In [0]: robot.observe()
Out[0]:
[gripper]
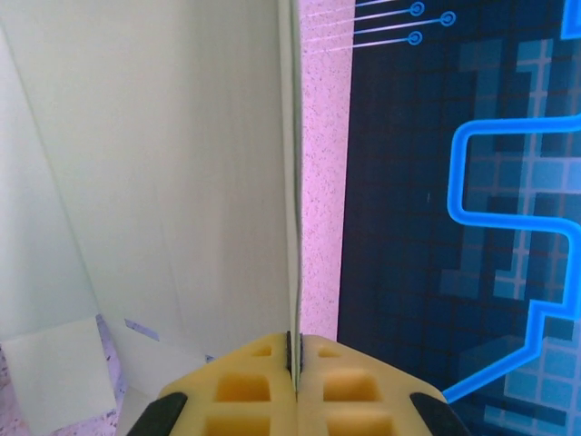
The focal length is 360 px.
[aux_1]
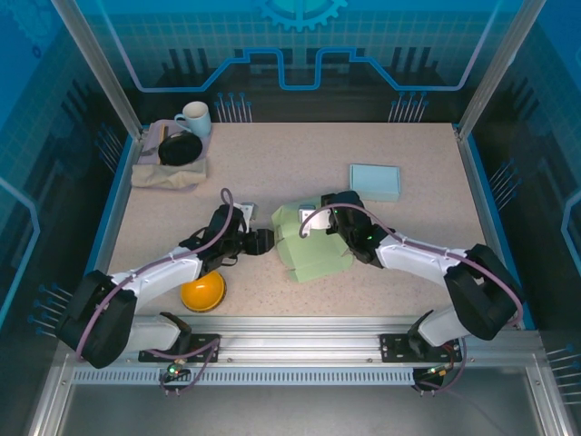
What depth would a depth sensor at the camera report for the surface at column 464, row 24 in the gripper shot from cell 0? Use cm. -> 44.2 cm
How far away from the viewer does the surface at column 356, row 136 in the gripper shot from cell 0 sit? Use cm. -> 51.3 cm
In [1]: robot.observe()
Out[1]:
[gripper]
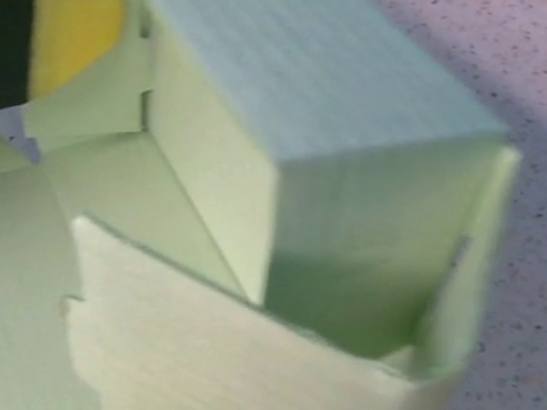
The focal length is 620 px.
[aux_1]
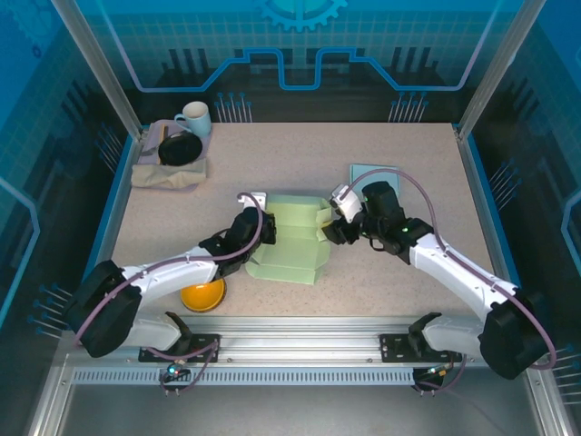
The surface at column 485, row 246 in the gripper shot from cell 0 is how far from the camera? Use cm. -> 45.3 cm
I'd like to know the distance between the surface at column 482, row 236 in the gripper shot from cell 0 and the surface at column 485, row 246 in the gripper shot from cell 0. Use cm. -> 1.4 cm
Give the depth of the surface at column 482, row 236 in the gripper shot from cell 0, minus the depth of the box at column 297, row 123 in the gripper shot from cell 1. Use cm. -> 37.9 cm
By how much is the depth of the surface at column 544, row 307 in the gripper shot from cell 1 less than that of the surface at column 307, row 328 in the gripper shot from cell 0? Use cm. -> 18.7 cm
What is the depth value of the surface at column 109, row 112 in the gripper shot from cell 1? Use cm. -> 22.1 cm
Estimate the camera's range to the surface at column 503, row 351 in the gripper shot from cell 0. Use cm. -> 45.3 cm
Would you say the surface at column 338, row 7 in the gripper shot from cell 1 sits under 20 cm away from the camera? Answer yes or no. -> Yes
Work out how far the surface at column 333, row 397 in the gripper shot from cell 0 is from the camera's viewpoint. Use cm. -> 7.1 cm
